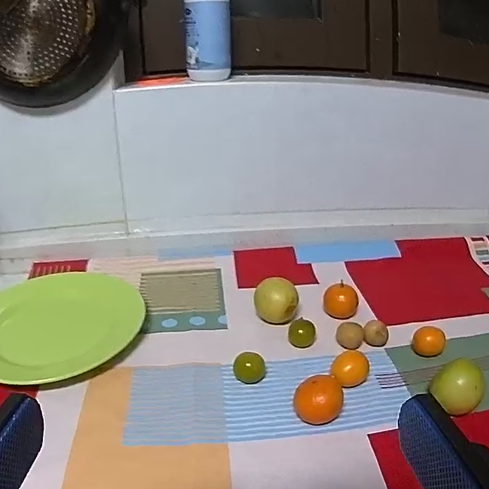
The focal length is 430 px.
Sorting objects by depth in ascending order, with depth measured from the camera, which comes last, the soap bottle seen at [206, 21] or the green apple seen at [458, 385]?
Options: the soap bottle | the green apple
the soap bottle
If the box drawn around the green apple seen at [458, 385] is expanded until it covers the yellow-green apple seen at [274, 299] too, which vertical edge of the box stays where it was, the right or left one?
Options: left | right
right
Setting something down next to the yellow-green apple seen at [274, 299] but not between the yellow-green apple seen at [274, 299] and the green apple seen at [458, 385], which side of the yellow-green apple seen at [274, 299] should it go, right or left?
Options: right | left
left
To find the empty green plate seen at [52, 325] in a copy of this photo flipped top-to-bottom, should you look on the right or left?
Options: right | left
left
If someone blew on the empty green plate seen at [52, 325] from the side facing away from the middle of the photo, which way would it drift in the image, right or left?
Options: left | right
right
